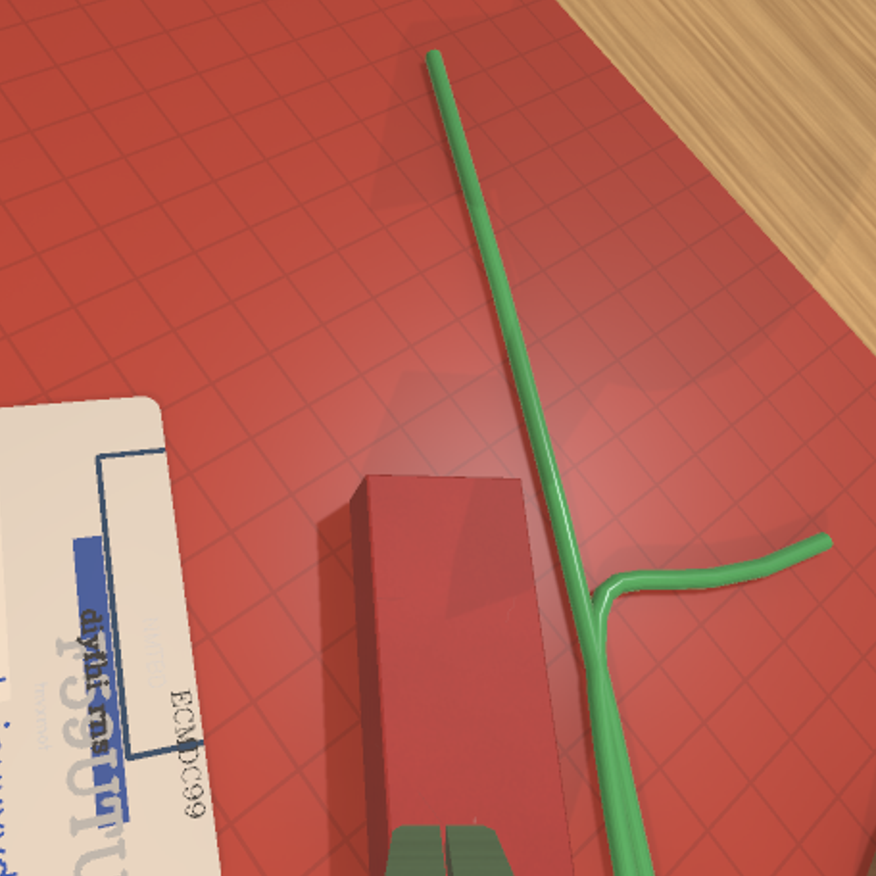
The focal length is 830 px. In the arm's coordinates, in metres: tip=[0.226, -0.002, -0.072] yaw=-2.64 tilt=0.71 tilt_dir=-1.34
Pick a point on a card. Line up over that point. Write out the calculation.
Card: at (6, 686)
Spot straight below the gripper: (401, 832)
Gap right in the picture ≈ -0.061 m
Gap up in the picture ≈ 0.021 m
Picture right, in the arm's axes = (cos(yaw), sin(yaw)) = (cos(-2.64), sin(-2.64)) = (-0.877, -0.481)
Picture up, in the arm's axes = (-sin(yaw), cos(yaw)) = (0.481, -0.877)
Move = gap right × picture right + gap up × picture up = -0.061 × (-0.877, -0.481) + 0.021 × (0.481, -0.877) = (0.064, 0.011) m
Goal = tip + move = (0.226, -0.002) + (0.064, 0.011) = (0.290, 0.009) m
Distance to move = √(0.064² + 0.011²) = 0.065 m
Already lined up (within 0.02 m)? 0.065 ≥ 0.02, so no
